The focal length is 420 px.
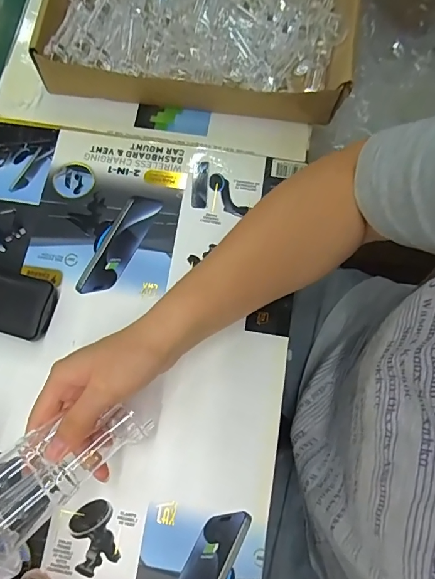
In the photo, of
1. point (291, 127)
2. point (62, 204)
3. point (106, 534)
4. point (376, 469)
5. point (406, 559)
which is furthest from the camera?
point (291, 127)

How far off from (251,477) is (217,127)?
0.339m

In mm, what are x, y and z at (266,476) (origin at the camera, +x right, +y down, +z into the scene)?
(38, 154, 342)

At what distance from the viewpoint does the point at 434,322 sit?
300 millimetres

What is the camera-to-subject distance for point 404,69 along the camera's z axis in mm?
654

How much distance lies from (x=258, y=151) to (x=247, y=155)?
0.040ft

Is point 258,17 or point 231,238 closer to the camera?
point 231,238

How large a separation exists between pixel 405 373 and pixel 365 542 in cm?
11.6

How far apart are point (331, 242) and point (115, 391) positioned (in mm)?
210

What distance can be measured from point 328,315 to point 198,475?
0.270 meters

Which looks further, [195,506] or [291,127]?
[291,127]

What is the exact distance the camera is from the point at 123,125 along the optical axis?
440 millimetres

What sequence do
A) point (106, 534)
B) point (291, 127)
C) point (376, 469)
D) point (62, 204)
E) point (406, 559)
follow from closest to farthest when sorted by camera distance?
point (406, 559), point (376, 469), point (106, 534), point (62, 204), point (291, 127)

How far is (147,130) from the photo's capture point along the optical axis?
443 mm

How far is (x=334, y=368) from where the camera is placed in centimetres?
49.3

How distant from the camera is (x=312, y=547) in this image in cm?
43.8

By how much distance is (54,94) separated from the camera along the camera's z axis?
0.440m

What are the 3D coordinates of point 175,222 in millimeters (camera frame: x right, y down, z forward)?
(-44, -65, 413)

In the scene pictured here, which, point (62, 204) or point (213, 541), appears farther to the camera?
point (62, 204)

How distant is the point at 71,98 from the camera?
44.1cm

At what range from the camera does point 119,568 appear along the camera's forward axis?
12.40 inches

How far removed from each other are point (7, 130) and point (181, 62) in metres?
0.192

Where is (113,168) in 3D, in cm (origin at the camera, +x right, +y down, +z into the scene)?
(-10.9, -12.3, 42.7)
